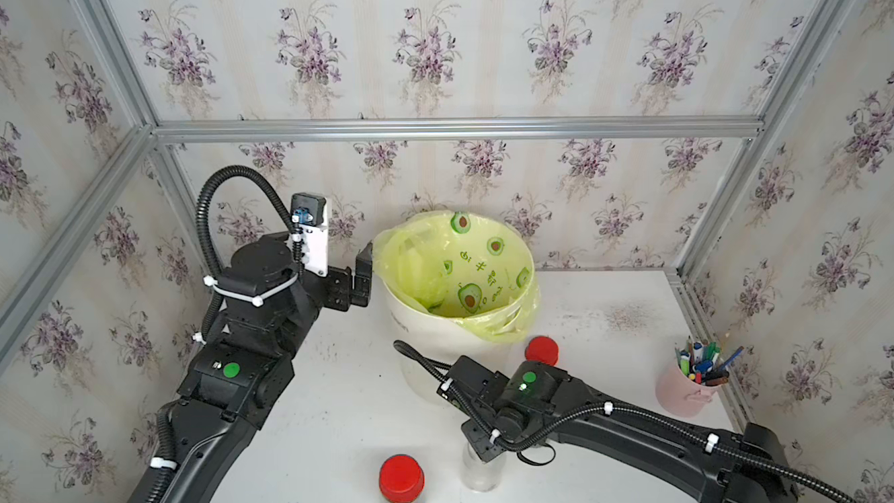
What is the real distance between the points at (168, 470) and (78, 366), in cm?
52.4
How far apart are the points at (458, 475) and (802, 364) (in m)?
0.674
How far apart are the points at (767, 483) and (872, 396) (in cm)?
46.3
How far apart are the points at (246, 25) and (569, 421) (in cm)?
84.3
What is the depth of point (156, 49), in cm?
86.2
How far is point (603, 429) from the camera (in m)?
0.503
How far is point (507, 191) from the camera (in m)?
1.115
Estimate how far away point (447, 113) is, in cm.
97.5
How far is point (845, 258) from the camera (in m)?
0.825
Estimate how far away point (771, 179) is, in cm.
98.7
